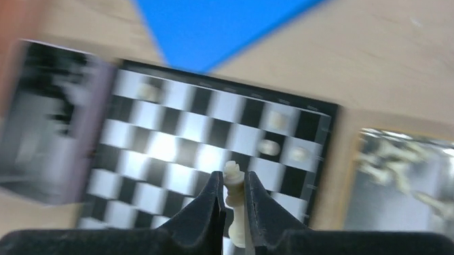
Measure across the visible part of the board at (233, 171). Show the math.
Real size ~ 27.0 cm
Edge pixels: (98, 142), (316, 189)
Apparent size = sqrt((316 - 98)**2 + (189 - 142)**2) = 223 px
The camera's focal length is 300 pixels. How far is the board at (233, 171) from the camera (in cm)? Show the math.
Distance from the camera = focal length * real size / apparent size = 300 * 27.0 / 223 = 36.3 cm
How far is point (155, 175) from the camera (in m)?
0.352
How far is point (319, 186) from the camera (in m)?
0.319
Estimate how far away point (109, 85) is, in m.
0.372
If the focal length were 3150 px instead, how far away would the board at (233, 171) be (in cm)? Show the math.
Distance from the camera = focal length * real size / apparent size = 3150 * 27.0 / 223 = 381.4 cm
